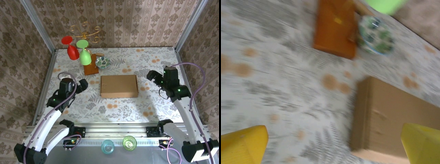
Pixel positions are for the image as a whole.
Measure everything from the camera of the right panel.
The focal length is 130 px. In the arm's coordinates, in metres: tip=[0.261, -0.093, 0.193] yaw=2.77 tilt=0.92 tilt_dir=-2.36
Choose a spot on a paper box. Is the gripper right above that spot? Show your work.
Paper box: at (396, 119)
Going straight down, the gripper lands at: (287, 132)
Error right in the image ≈ 0.216 m
Error up in the image ≈ 0.023 m
Image right, in the arm's axes = (cos(yaw), sin(yaw)) = (cos(2.77), sin(2.77)) = (-0.932, 0.363)
Image up, in the arm's axes = (-sin(yaw), cos(yaw)) = (-0.363, -0.932)
Move = error right × image right + error up × image up = 0.216 × (-0.932, 0.363) + 0.023 × (-0.363, -0.932) = (-0.210, 0.057) m
Target = tip + move = (0.261, -0.093) + (-0.210, 0.057) = (0.051, -0.036) m
Distance to move = √((-0.210)² + 0.057²) = 0.218 m
Lined up (within 0.02 m)? 0.218 ≥ 0.02, so no
